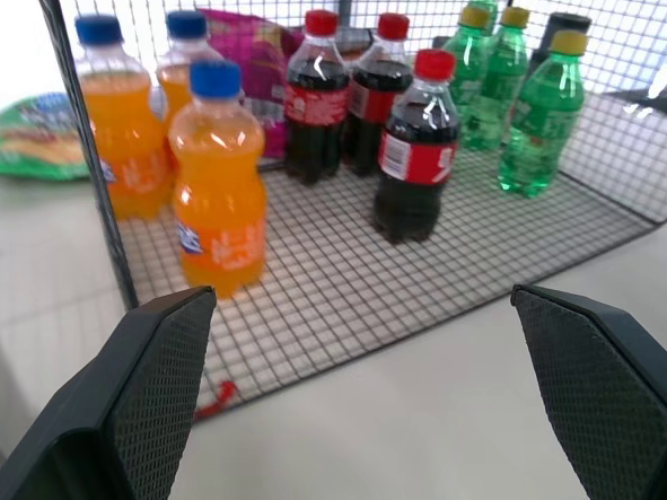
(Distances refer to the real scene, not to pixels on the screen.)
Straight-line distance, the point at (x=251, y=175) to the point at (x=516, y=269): 237 mm.
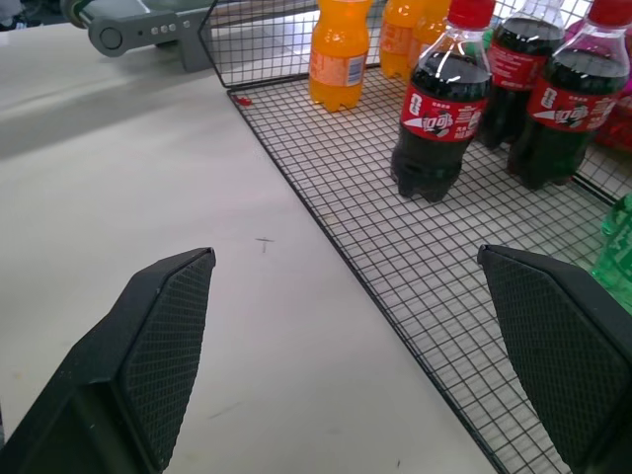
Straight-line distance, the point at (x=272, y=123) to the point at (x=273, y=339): 264 mm.
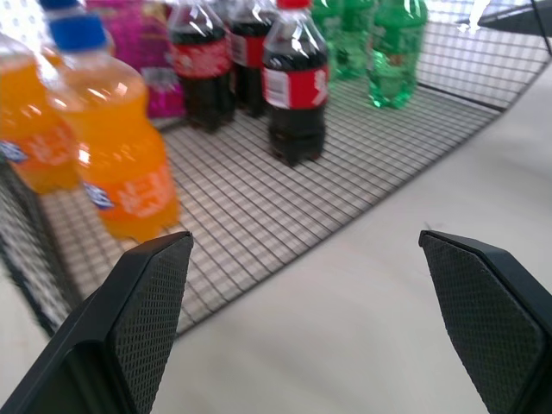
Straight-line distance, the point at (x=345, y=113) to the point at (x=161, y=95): 228 mm.
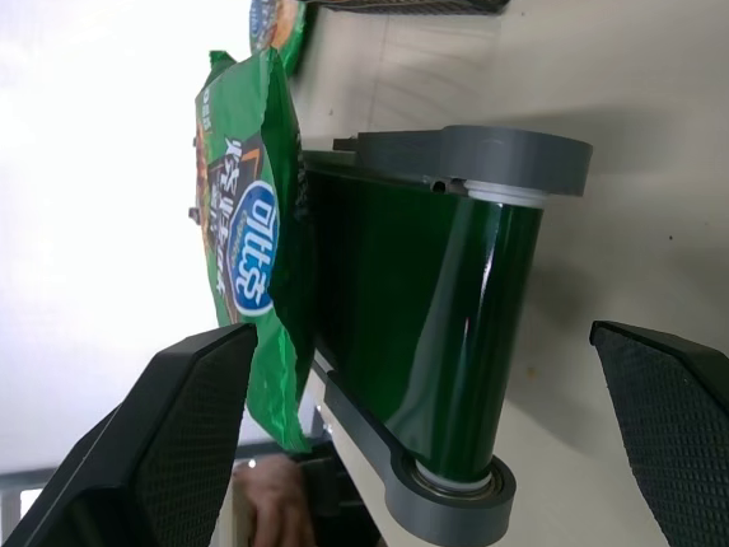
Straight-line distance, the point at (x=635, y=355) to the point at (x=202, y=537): 76 mm.
